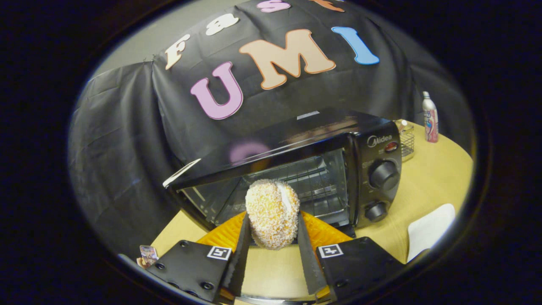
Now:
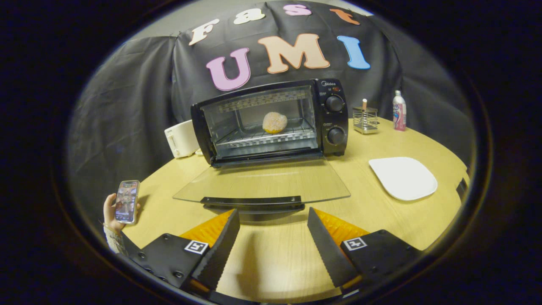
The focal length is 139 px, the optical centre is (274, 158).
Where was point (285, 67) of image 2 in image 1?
[282, 78]
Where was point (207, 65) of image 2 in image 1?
[192, 91]
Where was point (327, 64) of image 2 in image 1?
[333, 65]
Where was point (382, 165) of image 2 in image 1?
[420, 228]
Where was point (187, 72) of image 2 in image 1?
[173, 103]
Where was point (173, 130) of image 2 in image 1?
hidden
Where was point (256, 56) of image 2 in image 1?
[243, 70]
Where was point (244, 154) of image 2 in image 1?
hidden
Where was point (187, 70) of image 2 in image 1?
[173, 100]
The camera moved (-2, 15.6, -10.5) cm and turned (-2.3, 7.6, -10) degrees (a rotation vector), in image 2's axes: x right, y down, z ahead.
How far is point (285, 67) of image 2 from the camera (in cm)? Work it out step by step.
Same point in image 1: (282, 78)
Lens distortion: too large to triangulate
Estimated depth ≈ 58.9 cm
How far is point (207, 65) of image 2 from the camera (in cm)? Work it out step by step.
Same point in image 1: (192, 91)
Lens distortion: too large to triangulate
Estimated depth ≈ 61.1 cm
